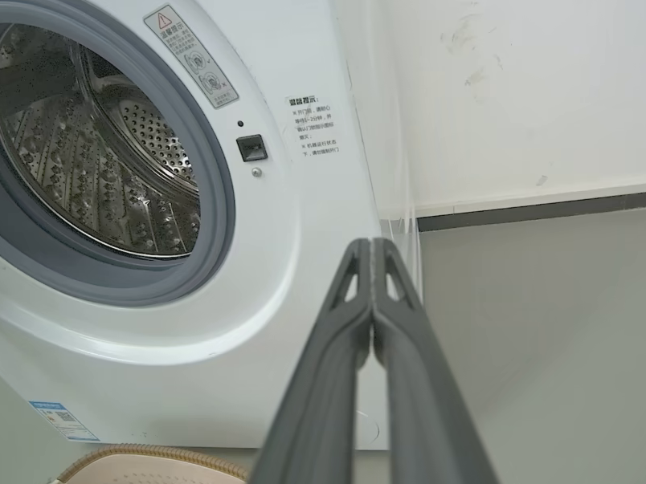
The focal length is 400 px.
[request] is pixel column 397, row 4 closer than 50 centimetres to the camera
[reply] nope
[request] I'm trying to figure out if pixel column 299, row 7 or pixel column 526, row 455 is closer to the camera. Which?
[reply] pixel column 299, row 7
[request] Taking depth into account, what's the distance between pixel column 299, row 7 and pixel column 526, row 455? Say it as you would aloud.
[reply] fifty-nine centimetres
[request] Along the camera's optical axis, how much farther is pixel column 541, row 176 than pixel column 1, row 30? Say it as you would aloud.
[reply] forty-six centimetres
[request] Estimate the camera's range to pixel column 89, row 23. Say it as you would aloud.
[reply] thirty-two centimetres
